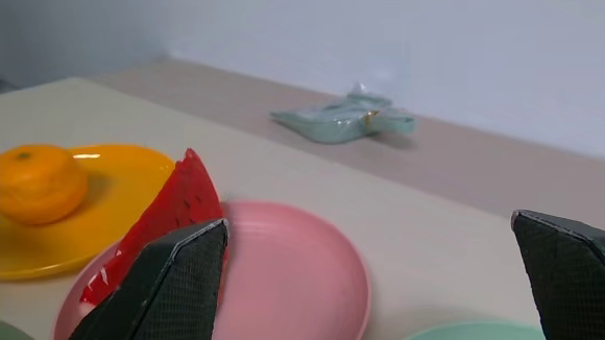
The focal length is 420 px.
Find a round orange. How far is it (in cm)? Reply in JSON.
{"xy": [39, 181], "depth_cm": 34.1}
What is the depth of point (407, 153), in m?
0.49
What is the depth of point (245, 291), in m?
0.29
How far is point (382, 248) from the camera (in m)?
0.33
